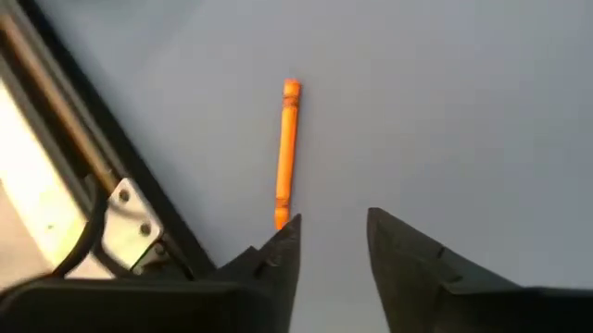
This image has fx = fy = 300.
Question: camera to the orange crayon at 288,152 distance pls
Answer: About 0.172 meters from the camera.

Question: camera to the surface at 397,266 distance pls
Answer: About 0.073 meters from the camera.

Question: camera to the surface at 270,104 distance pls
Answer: About 0.178 meters from the camera.

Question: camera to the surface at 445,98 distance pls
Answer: About 0.141 meters from the camera.

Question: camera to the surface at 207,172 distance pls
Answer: About 0.202 meters from the camera.

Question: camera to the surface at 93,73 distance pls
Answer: About 0.236 meters from the camera.

